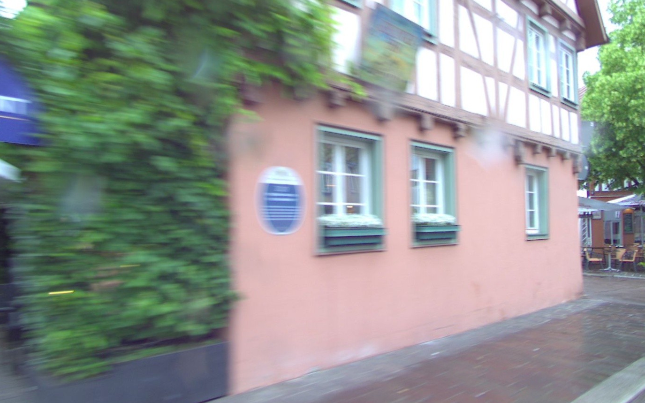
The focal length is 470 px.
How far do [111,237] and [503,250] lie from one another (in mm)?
6125

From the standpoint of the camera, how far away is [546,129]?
877cm

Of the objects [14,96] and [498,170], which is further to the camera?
[498,170]

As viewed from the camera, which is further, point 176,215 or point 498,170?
point 498,170

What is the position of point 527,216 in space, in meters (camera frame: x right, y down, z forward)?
(3.57, 0.25, 8.26)

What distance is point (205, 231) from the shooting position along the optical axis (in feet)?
13.2

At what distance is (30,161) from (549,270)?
28.4ft

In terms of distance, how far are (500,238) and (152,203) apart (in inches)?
225

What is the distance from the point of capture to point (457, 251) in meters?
6.62

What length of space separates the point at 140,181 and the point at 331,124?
2.12 meters

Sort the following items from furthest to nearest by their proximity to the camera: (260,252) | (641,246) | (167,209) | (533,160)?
(641,246) → (533,160) → (260,252) → (167,209)

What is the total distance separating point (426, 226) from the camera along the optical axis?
5.95 metres

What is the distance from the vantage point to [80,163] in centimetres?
341

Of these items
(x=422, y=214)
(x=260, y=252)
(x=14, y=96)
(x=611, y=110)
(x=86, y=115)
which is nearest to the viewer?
(x=14, y=96)

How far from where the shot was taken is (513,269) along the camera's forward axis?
308 inches

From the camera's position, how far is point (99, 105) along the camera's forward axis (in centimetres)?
348

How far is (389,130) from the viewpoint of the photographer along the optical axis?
5.66 meters

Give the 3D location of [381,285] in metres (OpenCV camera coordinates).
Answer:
(0.69, 0.95, 5.47)

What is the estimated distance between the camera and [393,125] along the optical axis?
18.8ft

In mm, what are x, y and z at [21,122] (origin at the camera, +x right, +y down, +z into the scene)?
(-2048, -516, 3117)

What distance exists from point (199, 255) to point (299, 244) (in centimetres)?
112

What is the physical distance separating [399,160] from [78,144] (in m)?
3.69

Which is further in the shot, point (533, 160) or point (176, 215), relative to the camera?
point (533, 160)
